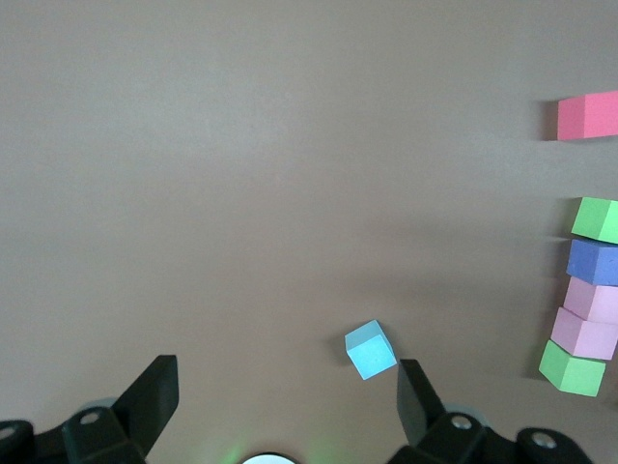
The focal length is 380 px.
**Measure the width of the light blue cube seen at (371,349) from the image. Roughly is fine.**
7 centimeters

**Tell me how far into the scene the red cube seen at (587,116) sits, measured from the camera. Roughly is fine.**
52 centimeters

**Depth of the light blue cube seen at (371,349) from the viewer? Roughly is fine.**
59 centimeters

